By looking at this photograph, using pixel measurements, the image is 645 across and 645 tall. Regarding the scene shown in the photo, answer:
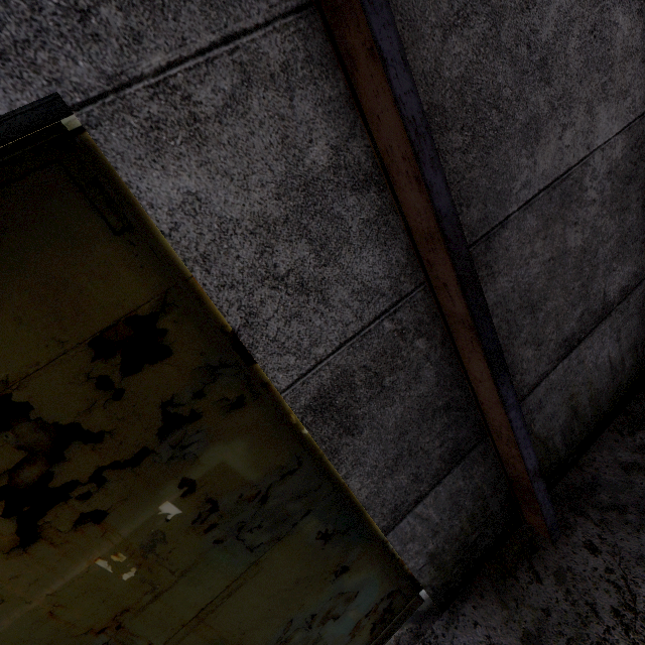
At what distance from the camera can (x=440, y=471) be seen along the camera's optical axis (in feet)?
7.28

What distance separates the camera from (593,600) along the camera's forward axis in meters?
2.26

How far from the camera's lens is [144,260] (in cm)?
143

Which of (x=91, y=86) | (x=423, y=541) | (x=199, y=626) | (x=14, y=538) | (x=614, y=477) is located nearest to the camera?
(x=91, y=86)

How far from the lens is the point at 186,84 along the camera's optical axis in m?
1.18

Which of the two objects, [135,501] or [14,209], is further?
[135,501]

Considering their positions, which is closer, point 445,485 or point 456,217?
point 456,217

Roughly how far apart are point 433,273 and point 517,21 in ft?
4.65

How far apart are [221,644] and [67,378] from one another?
6.35ft

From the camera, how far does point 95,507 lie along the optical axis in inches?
61.1

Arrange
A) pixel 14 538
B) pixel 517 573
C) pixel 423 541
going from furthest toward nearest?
1. pixel 517 573
2. pixel 423 541
3. pixel 14 538

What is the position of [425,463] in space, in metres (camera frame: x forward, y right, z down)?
(2.14, 0.69, 0.93)

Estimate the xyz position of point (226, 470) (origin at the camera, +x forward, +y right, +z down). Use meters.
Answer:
(1.79, -0.54, 0.82)

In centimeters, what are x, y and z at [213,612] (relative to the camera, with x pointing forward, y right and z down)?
(195, -66, 175)

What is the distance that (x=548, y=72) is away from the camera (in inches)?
74.5

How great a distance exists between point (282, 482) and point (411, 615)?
1.89 metres

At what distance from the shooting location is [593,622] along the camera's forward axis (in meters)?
2.18

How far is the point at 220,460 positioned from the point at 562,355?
2628 mm

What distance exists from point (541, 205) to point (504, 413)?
1370 millimetres

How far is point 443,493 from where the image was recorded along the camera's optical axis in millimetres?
2281

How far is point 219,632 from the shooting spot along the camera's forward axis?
6.54 ft

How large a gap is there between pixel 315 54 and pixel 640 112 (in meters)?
2.56

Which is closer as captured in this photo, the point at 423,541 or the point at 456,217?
the point at 456,217
